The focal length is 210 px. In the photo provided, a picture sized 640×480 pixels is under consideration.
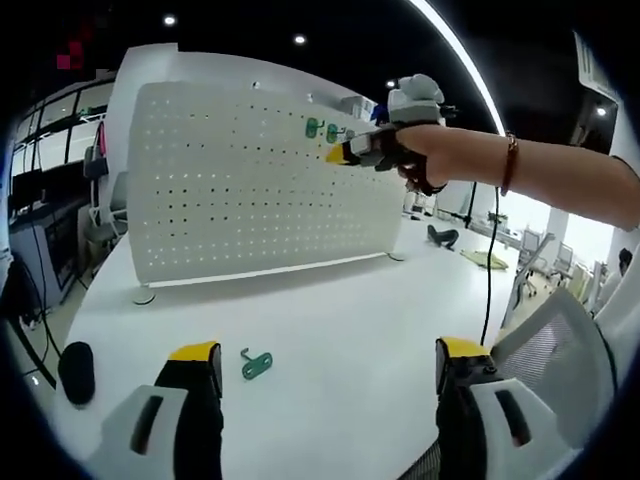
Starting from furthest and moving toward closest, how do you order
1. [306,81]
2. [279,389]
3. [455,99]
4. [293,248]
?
[455,99] → [306,81] → [293,248] → [279,389]

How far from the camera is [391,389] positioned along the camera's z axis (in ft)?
0.687

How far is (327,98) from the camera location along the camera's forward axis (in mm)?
2772

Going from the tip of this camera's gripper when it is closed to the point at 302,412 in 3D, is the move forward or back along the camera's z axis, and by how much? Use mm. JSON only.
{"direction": "forward", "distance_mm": 47}

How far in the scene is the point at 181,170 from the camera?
275 millimetres

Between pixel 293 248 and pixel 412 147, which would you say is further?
pixel 293 248

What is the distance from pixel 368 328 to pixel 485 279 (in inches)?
22.38

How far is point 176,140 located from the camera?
250 mm

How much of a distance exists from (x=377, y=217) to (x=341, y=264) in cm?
17.0

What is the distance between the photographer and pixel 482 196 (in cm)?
415.8

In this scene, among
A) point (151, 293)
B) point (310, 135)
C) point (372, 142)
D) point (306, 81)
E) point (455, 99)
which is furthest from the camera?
point (455, 99)

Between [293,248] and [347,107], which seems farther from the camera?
[347,107]

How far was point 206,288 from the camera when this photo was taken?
0.350m

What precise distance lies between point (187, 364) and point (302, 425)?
6.26 inches

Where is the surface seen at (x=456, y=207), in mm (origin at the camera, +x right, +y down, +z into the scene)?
(1363, -390, 1865)

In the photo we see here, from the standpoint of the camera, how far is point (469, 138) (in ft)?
0.508

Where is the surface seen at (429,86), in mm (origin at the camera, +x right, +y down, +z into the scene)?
(127, -193, 180)

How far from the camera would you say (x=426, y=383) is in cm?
21.6

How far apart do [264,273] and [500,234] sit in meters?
3.495

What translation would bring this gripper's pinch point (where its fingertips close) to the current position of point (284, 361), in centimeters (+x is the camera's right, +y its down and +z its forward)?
(-4.9, 9.8, 11.4)

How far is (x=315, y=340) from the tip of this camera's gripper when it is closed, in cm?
18.3

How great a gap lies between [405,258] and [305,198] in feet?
1.370

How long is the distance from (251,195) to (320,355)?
11.55 inches

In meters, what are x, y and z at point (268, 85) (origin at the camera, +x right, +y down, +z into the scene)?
(-0.767, -2.174, 2.205)

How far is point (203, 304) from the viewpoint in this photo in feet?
1.005

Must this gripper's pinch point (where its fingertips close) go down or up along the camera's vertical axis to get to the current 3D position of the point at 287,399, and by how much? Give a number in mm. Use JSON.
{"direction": "down", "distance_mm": 118}

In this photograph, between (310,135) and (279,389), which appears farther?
(310,135)
